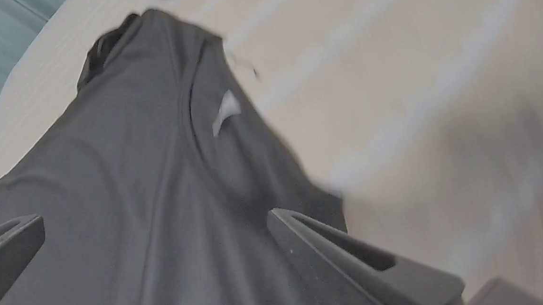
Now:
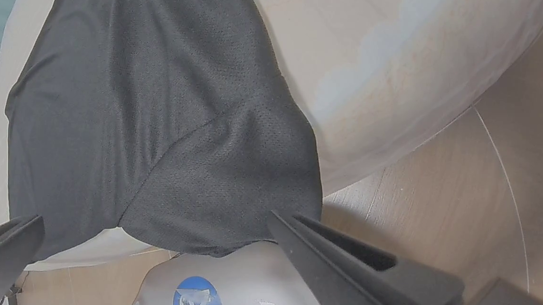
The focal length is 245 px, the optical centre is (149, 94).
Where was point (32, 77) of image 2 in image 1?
[26, 186]
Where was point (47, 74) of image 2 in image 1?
[46, 203]
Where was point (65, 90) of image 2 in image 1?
[69, 252]
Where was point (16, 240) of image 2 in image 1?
on the gripper
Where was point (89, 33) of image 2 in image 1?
[112, 206]
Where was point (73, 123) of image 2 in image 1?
out of view
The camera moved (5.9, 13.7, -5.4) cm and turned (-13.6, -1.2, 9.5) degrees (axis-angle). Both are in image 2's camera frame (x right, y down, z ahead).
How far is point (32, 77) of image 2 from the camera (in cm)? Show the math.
In image 1: (26, 186)
Lens distortion: too large to triangulate
Estimated depth ≈ 49.7 cm
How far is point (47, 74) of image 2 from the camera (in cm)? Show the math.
In image 1: (46, 203)
Lens distortion: too large to triangulate
Estimated depth ≈ 41.7 cm
